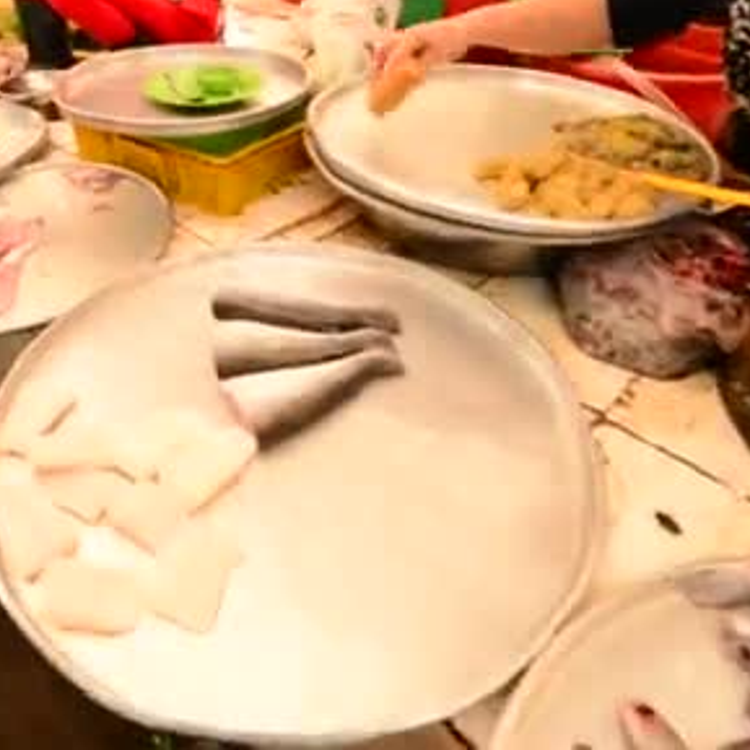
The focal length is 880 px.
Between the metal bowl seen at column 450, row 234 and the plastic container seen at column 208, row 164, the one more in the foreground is the metal bowl.
